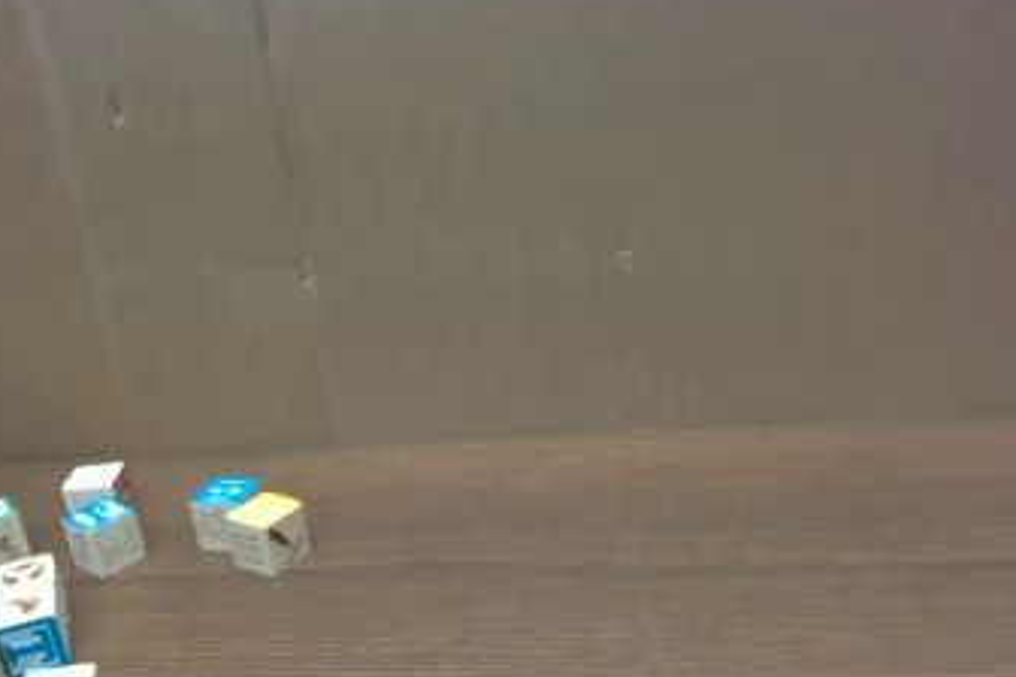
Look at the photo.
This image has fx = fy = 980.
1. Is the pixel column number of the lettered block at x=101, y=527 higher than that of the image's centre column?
no
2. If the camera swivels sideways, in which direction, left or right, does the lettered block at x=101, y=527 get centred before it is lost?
left
